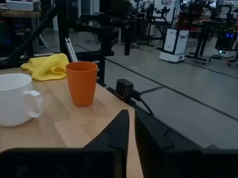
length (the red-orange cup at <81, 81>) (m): 0.120
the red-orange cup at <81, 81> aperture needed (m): 0.069
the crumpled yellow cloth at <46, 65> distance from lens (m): 0.601
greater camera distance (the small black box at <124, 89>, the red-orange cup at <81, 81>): small black box
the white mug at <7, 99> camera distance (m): 0.299
